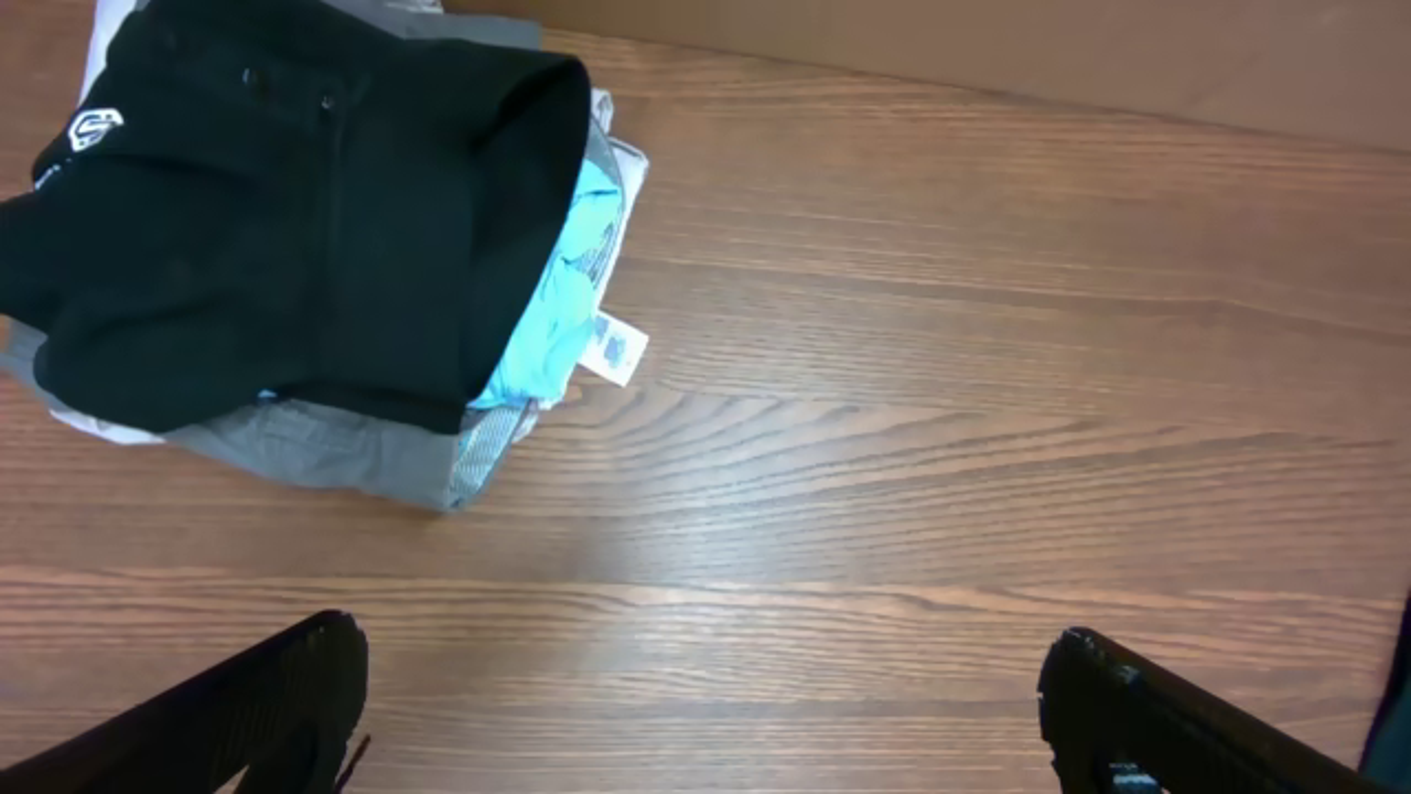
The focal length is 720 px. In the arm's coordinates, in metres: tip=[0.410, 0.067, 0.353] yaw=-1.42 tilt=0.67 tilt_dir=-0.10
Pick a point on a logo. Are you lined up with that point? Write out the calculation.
Logo: at (93, 131)
Going straight down, the gripper lands at: (592, 563)
Gap right in the picture ~ -0.224 m
Gap up in the picture ~ 0.184 m
Picture right, in the arm's axes = (cos(yaw), sin(yaw)) = (cos(-1.42), sin(-1.42)) = (0.150, -0.989)
Picture up, in the arm's axes = (-sin(yaw), cos(yaw)) = (0.989, 0.150)
Move = gap right * picture right + gap up * picture up = -0.224 * (0.150, -0.989) + 0.184 * (0.989, 0.150) = (0.148, 0.249) m
Target = tip + move = (0.410, 0.067) + (0.148, 0.249) = (0.558, 0.316) m
Length of the move = sqrt(0.148**2 + 0.249**2) = 0.290 m
Lined up (within 0.02 m)? 0.290 >= 0.02, so no
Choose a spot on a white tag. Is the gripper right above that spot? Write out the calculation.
White tag: at (609, 347)
Going straight down, the gripper lands at: (592, 563)
Gap right in the picture ~ 0.005 m
Gap up in the picture ~ 0.136 m
Picture right, in the arm's axes = (cos(yaw), sin(yaw)) = (cos(-1.42), sin(-1.42)) = (0.150, -0.989)
Picture up, in the arm's axes = (-sin(yaw), cos(yaw)) = (0.989, 0.150)
Move = gap right * picture right + gap up * picture up = 0.005 * (0.150, -0.989) + 0.136 * (0.989, 0.150) = (0.135, 0.015) m
Target = tip + move = (0.410, 0.067) + (0.135, 0.015) = (0.545, 0.082) m
Length of the move = sqrt(0.135**2 + 0.015**2) = 0.136 m
Lined up (within 0.02 m)? 0.136 >= 0.02, so no
